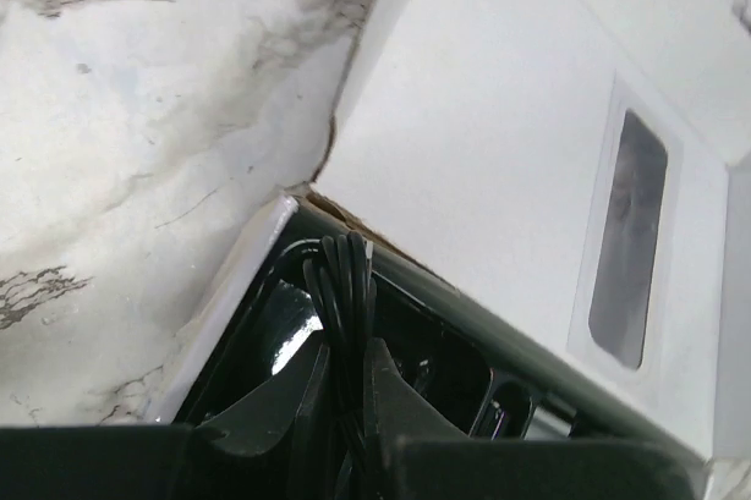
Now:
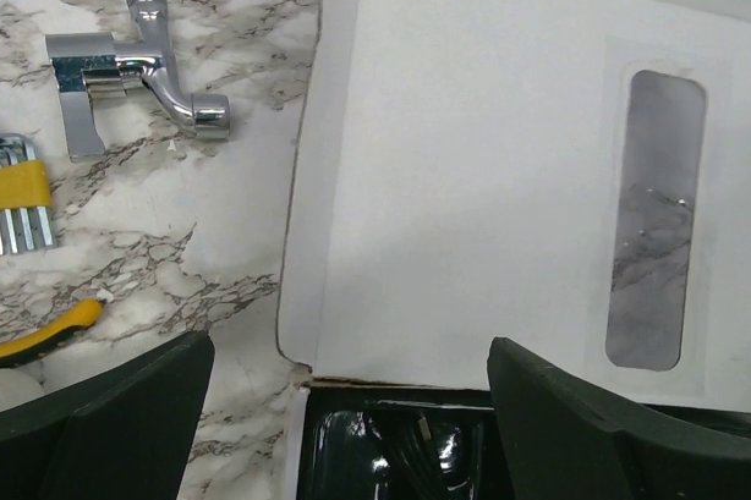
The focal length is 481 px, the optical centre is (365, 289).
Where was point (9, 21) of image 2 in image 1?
out of view
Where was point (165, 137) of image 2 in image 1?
out of view
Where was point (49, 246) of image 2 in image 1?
out of view
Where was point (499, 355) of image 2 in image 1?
on the gripper
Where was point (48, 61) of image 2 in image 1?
out of view
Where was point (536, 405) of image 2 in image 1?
on the gripper
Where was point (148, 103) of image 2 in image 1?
out of view
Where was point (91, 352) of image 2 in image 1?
out of view
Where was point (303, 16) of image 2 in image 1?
out of view
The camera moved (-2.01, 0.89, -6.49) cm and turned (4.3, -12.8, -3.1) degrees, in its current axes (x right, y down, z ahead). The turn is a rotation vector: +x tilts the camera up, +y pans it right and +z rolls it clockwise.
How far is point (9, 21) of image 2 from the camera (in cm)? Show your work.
In image 1: out of view, so can't triangulate
Depth ≈ 24.3 cm
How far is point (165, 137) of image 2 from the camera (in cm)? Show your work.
In image 1: out of view, so can't triangulate
Depth ≈ 25.6 cm
